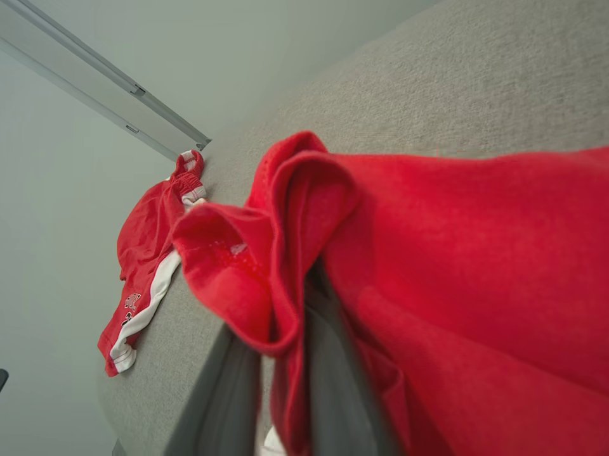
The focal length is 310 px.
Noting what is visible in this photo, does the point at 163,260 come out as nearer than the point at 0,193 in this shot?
Yes

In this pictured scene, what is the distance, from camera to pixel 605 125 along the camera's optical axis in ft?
0.416

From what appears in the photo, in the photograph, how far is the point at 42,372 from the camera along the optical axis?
708 mm

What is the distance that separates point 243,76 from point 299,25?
0.190m

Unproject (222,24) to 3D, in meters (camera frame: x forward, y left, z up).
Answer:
(0.608, 0.162, 0.410)

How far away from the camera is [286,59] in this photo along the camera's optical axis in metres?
0.650

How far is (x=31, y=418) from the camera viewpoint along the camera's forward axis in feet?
2.273

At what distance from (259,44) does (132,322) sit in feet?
1.895

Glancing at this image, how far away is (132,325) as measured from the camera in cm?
32.5

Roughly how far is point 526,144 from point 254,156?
0.255 metres

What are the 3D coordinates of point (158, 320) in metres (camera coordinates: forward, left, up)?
(0.327, 0.158, -0.100)

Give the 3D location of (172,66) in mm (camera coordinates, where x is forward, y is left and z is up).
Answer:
(731, 320, 397)

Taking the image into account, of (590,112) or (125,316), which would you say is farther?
(125,316)

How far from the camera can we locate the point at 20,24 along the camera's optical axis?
669 millimetres

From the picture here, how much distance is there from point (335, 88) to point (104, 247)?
774 mm

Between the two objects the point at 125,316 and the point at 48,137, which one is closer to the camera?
the point at 125,316

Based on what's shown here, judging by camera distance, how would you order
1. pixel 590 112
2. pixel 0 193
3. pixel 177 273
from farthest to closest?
pixel 0 193
pixel 177 273
pixel 590 112

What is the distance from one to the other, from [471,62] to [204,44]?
2.098ft

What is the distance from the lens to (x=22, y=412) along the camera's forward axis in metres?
0.681

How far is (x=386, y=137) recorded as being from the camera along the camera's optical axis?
207mm

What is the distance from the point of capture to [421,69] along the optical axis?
219 millimetres

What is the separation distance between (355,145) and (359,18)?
44.9cm

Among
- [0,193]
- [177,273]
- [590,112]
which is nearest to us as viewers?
[590,112]
